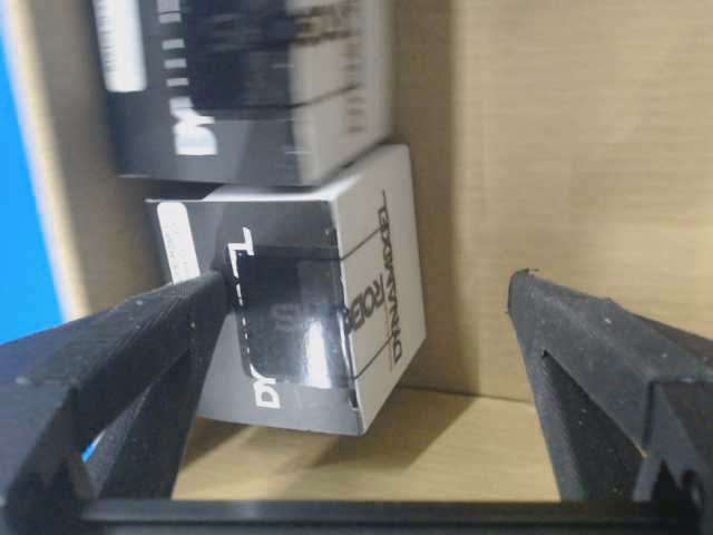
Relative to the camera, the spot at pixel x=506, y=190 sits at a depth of 18.2cm.
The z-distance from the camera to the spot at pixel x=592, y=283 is 18.4cm.
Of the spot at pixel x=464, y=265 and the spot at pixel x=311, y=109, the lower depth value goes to the spot at pixel x=311, y=109.
